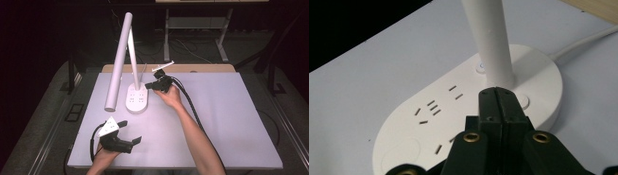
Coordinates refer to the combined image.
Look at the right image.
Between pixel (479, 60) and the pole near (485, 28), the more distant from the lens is pixel (479, 60).
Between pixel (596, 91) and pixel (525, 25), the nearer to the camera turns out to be pixel (596, 91).
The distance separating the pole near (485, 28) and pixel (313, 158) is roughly 24.2cm.
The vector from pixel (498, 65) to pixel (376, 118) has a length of 16.5cm.
